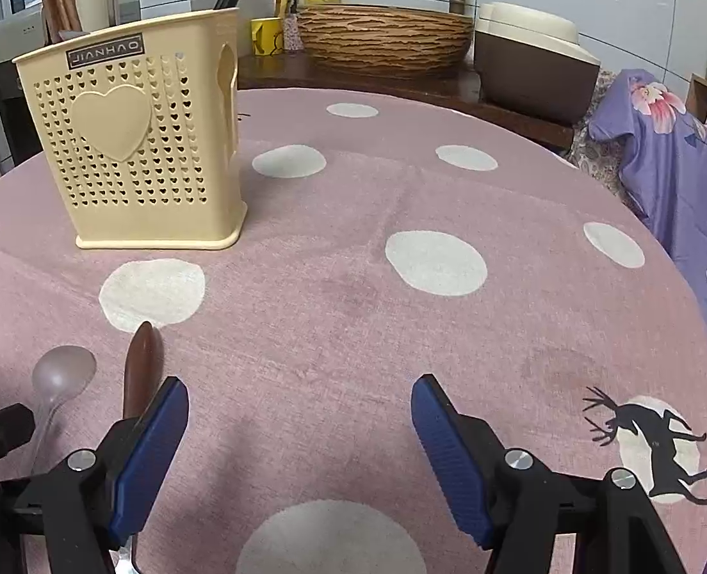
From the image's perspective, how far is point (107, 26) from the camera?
521 mm

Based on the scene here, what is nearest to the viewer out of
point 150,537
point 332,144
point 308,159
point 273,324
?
point 150,537

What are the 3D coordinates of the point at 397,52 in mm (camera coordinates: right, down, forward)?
(92, -421, 621)

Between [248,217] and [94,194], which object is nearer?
[94,194]

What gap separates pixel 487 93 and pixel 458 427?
66.4 centimetres

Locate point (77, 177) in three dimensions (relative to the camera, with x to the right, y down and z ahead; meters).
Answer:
(-0.184, -0.075, 0.211)

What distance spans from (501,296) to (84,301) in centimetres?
26.4

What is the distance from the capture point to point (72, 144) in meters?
0.191

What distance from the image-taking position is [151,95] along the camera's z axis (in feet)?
0.585

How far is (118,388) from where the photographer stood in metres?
0.166

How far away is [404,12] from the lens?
0.565 meters

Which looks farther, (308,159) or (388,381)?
(308,159)

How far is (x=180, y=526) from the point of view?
0.123 metres

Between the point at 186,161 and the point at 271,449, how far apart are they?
0.552 ft

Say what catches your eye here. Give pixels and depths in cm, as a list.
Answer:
- translucent spoon (61, 372): 16.5 cm
- counter (341, 79): 65.8 cm
- cream perforated utensil holder (145, 135): 19.5 cm
- brown-handled metal spoon (141, 366): 16.7 cm

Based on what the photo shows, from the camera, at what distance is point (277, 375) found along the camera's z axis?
0.184 meters

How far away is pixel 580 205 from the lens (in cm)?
34.6

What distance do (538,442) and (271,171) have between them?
0.997 ft
